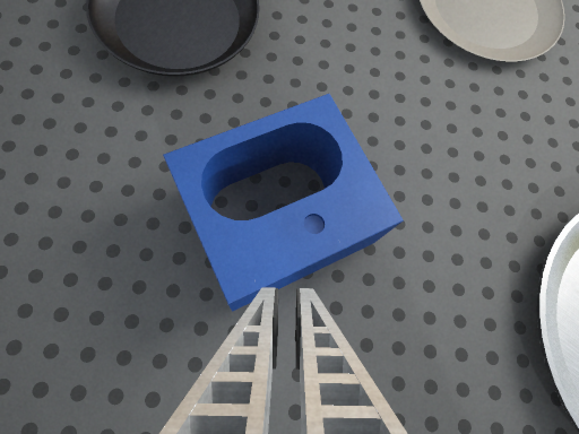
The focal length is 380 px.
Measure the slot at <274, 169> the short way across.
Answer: about 49 millimetres
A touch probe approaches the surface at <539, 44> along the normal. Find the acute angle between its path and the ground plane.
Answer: about 69 degrees
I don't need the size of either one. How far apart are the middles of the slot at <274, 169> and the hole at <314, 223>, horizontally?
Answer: about 42 millimetres
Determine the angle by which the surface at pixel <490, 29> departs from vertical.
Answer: about 90 degrees
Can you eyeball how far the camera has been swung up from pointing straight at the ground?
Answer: about 19 degrees
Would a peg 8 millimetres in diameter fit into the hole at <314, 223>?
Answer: yes
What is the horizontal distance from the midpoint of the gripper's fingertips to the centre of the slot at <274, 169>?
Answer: about 92 millimetres
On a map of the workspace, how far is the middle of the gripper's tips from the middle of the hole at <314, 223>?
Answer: about 63 millimetres
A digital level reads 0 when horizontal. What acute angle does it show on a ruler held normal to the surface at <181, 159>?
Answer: about 90 degrees
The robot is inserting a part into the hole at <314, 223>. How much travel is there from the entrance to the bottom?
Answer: about 3 millimetres
